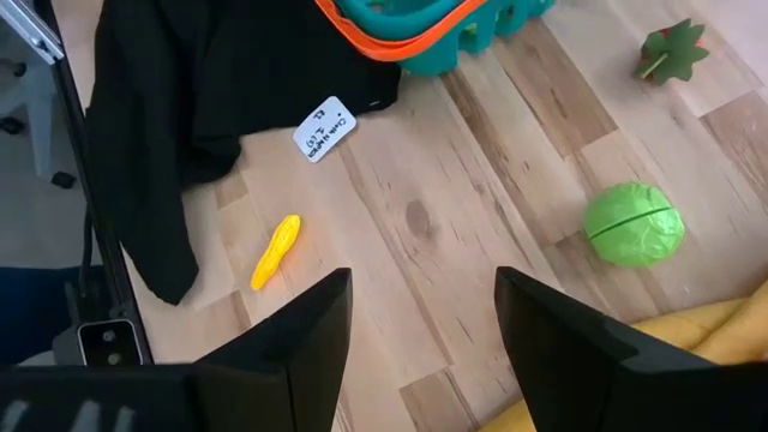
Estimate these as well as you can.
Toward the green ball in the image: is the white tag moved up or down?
Down

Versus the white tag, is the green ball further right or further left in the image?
Right

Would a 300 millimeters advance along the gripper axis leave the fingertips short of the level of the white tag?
No

